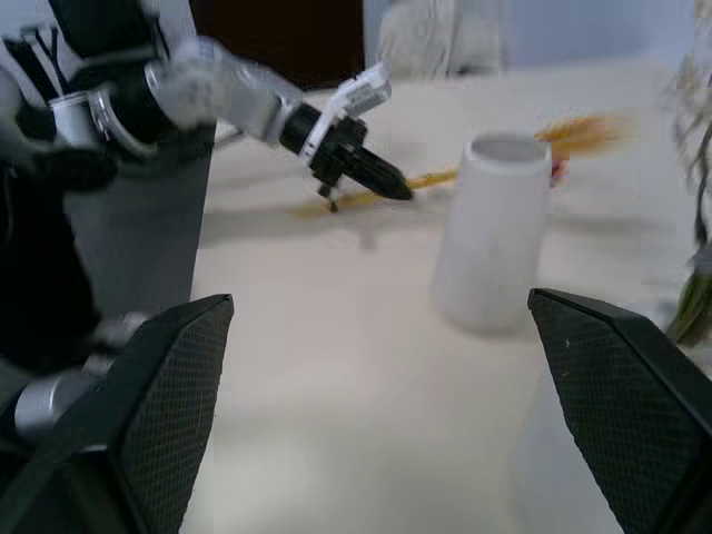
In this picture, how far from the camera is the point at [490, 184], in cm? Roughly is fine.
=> About 28 cm.
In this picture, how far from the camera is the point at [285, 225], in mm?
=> About 452 mm.
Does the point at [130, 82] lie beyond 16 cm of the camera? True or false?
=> True.
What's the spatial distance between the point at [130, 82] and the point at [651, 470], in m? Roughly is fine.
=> About 0.46 m.
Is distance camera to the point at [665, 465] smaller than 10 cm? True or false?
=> True.
